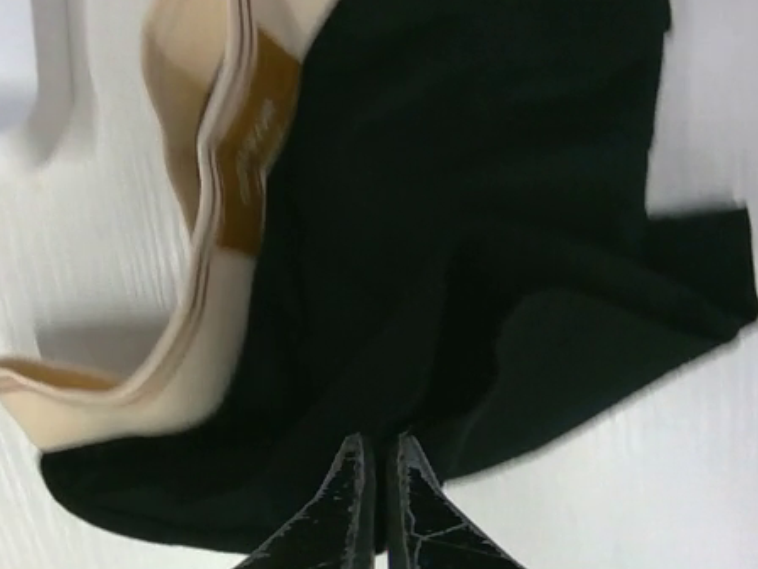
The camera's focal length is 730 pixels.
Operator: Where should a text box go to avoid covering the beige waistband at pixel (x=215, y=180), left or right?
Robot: right
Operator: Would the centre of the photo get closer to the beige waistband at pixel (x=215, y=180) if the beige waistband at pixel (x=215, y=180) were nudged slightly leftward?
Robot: no
